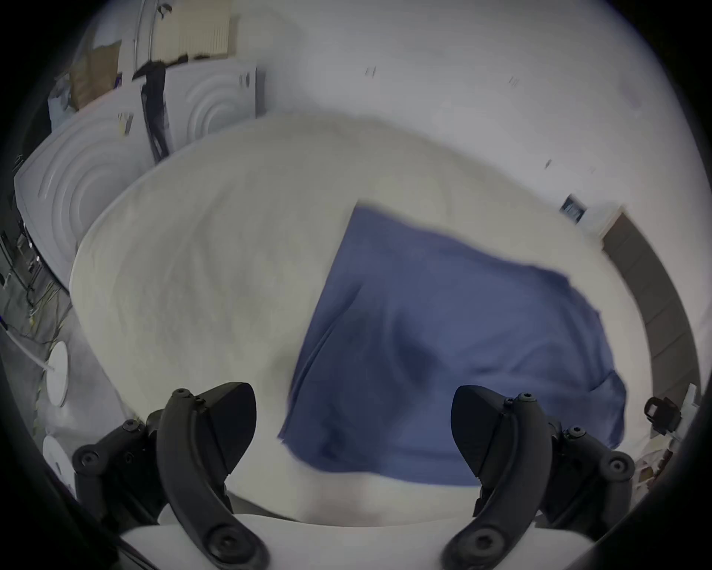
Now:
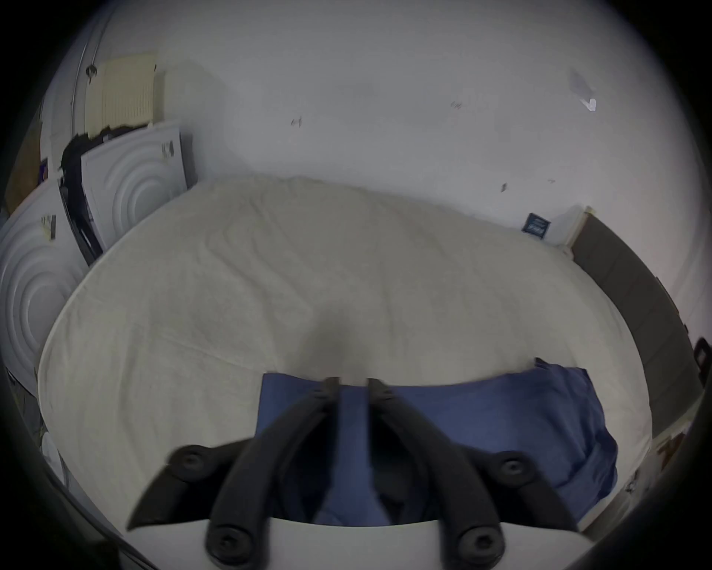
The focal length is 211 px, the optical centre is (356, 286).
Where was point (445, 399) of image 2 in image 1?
[488, 260]
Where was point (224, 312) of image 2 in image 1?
[321, 173]
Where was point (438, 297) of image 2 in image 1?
[482, 208]
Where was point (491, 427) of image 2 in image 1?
[523, 296]
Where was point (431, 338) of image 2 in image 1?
[477, 225]
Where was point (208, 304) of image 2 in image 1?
[305, 168]
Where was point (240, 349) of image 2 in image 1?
[335, 192]
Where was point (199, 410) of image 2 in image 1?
[294, 220]
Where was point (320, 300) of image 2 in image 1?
[397, 181]
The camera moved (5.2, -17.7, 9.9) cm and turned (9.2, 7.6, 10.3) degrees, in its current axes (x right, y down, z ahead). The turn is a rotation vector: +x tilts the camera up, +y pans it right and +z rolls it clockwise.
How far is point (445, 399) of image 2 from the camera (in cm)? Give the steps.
Same point in image 1: (488, 260)
Lens distortion: too large to triangulate
Estimated depth ≈ 23.9 cm
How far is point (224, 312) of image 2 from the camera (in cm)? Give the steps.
Same point in image 1: (321, 173)
Lens distortion: too large to triangulate
Estimated depth ≈ 28.2 cm
